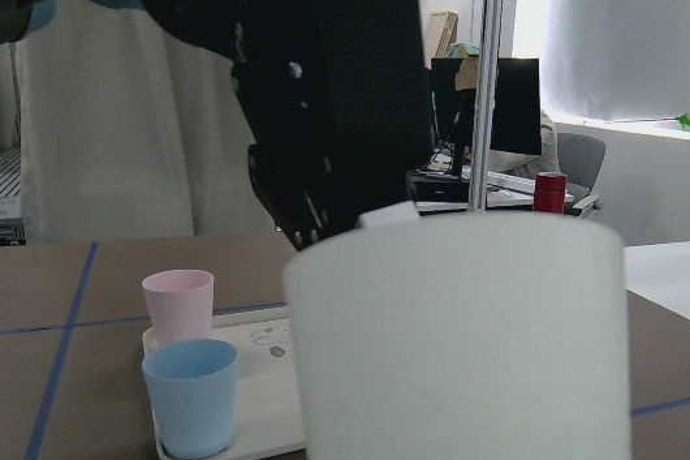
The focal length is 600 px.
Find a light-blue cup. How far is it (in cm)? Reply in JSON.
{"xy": [201, 362], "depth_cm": 52.8}
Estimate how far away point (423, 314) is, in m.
0.131
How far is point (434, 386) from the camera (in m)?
0.132
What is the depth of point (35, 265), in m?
0.962
